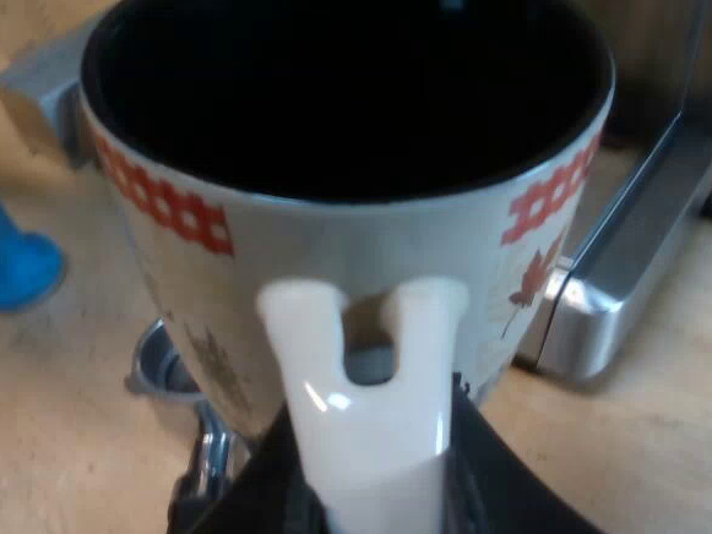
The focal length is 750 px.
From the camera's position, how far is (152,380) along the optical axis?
0.307 m

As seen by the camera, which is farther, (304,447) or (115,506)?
(115,506)

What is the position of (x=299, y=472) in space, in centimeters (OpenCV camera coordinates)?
(-0.6, 2.4, 8.6)

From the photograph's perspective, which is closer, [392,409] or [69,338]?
[392,409]

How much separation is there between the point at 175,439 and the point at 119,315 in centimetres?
8.4

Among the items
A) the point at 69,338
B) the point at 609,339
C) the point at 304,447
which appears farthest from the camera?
the point at 69,338

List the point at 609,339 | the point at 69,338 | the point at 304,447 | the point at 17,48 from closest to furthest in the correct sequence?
the point at 304,447, the point at 609,339, the point at 69,338, the point at 17,48

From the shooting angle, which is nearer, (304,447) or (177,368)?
(304,447)

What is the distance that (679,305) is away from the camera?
34.6 centimetres

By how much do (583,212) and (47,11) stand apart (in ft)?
1.577

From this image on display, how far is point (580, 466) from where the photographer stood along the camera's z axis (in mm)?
296

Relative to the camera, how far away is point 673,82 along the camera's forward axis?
0.343 meters

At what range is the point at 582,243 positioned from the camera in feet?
0.984

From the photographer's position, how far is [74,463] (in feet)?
1.044

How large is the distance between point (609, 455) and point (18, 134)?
406mm

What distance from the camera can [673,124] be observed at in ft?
1.131

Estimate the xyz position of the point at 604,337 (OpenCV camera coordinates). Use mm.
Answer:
(97, 28, 292)

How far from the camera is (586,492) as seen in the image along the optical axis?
28.8cm

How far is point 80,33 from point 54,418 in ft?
0.840

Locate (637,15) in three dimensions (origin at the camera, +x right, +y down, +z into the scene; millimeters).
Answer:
(124, -111, 334)

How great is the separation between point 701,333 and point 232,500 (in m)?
0.305

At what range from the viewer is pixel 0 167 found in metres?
0.469
